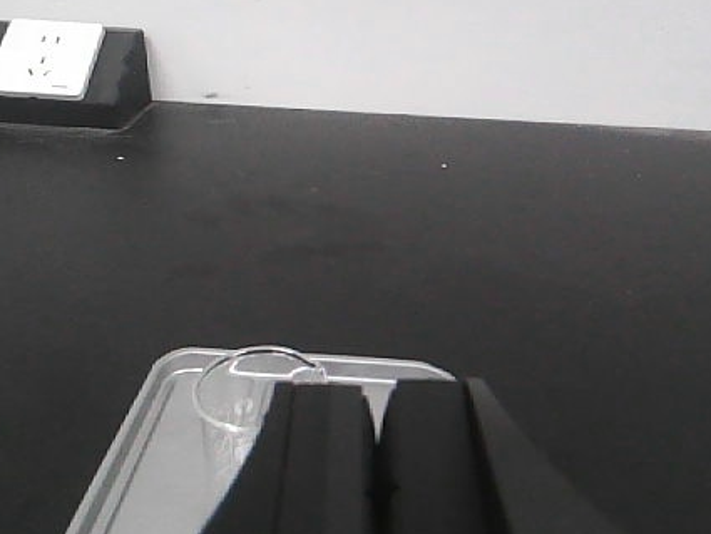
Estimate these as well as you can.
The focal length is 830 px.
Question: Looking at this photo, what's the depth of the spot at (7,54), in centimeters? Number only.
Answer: 74.4

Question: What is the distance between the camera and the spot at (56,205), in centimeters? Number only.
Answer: 58.9

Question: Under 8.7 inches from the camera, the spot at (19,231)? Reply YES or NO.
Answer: NO

